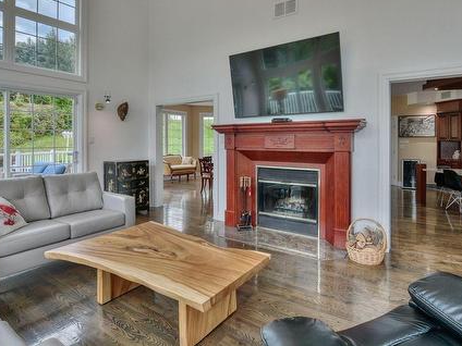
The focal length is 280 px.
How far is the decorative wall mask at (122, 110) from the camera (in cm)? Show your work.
Edge pixels: (125, 101), (121, 120)
Real span ≈ 37.0 cm
Span in pixels = sqrt((125 - 121)^2 + (120 - 101)^2) = 19 px
Distance from the camera = focal length * real span / span in pixels = 280 * 37.0 / 19 = 545.3 cm
